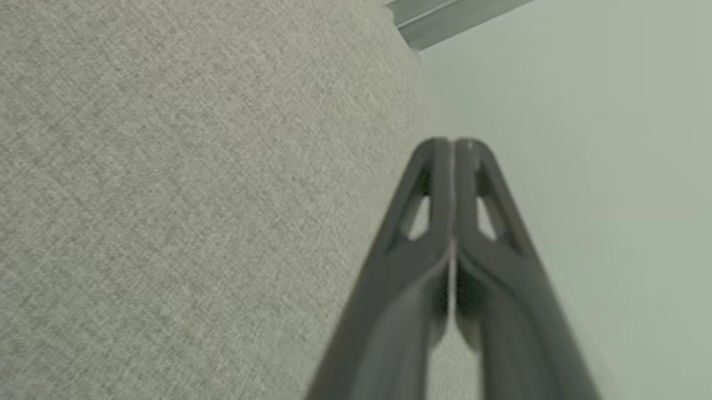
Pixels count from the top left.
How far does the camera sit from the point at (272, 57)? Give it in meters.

about 0.286 m

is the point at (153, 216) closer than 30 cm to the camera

yes

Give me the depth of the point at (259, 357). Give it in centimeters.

about 23.1 cm

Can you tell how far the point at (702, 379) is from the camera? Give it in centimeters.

about 109.6 cm

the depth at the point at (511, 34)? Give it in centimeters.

about 75.5 cm

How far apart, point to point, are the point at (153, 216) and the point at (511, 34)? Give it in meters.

about 0.637 m

